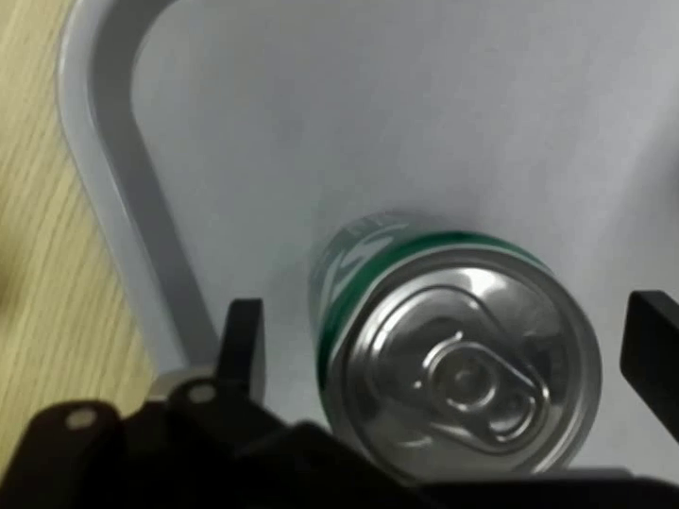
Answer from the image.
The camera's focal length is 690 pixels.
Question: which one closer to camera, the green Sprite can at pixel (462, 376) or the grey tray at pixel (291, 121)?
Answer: The green Sprite can.

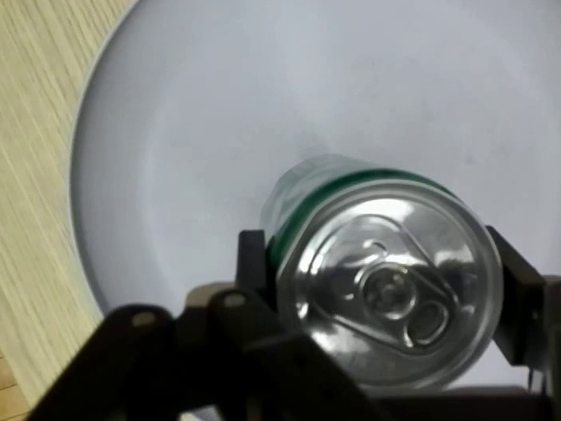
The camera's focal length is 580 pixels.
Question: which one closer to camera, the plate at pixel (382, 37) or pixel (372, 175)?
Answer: Pixel (372, 175).

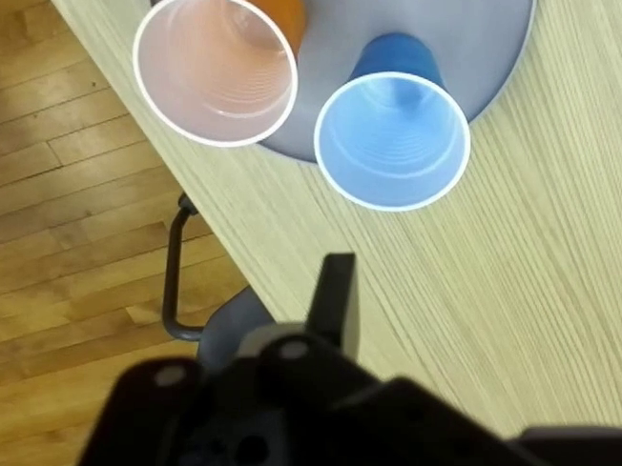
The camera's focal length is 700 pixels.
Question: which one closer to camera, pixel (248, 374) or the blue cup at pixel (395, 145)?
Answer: Pixel (248, 374).

